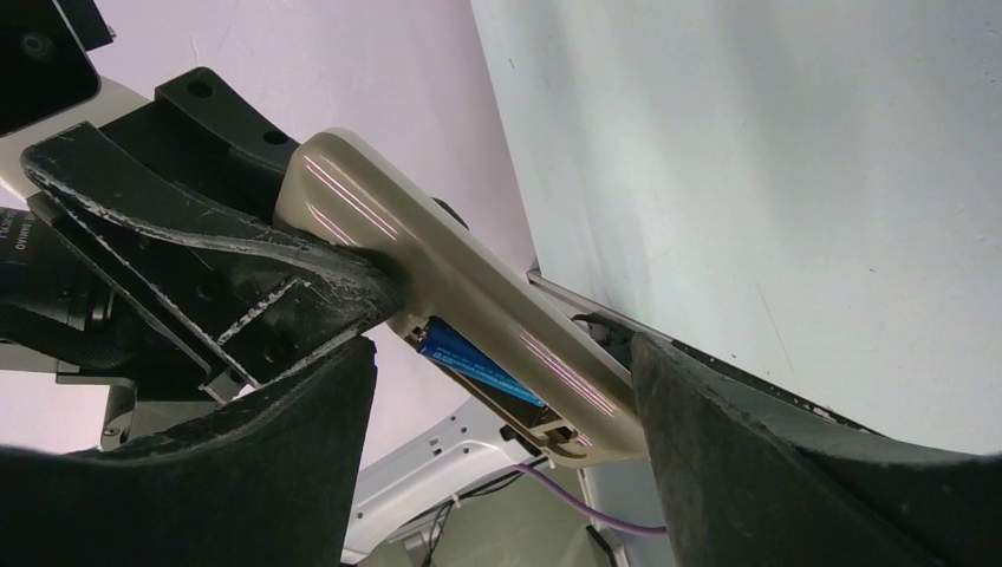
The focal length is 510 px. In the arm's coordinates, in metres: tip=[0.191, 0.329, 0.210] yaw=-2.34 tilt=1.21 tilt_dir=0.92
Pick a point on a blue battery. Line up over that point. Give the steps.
Blue battery: at (443, 345)
Spot straight below the gripper: (503, 343)
Gap right in the image ≈ -0.002 m
Gap up in the image ≈ 0.006 m
Image right, in the arm's axes = (cos(yaw), sin(yaw)) = (cos(-2.34), sin(-2.34)) = (-0.696, -0.718)
Image up, in the arm's axes = (-sin(yaw), cos(yaw)) = (0.718, -0.696)
Move = gap right * image right + gap up * image up = -0.002 * (-0.696, -0.718) + 0.006 * (0.718, -0.696) = (0.006, -0.003) m
New position = tip + move = (0.191, 0.329) + (0.006, -0.003) = (0.197, 0.326) m
Length of the move = sqrt(0.006^2 + (-0.003)^2) = 0.007 m
Lined up before moving (within 0.02 m)? 0.007 < 0.02, so yes
